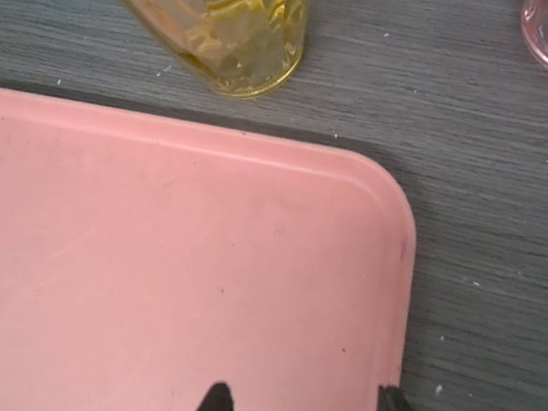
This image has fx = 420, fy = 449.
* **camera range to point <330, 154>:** 185 millimeters
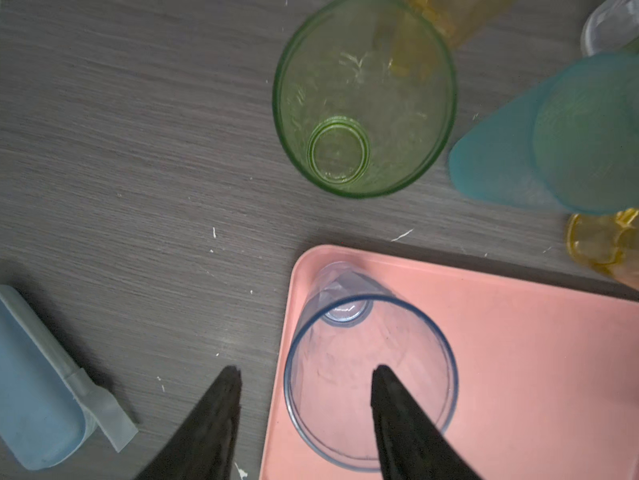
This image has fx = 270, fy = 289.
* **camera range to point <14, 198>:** 256 millimeters
